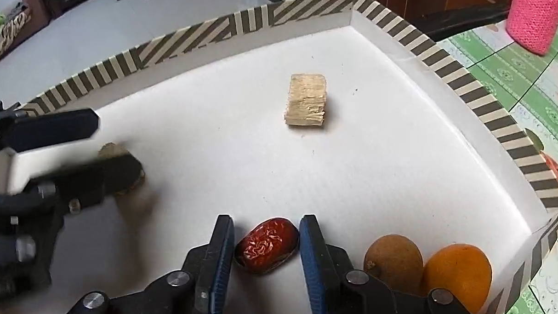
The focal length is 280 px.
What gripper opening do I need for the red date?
1.9 cm
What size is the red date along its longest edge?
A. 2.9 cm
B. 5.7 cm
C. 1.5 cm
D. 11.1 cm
A. 2.9 cm
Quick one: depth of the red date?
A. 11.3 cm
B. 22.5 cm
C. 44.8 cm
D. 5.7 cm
A. 11.3 cm
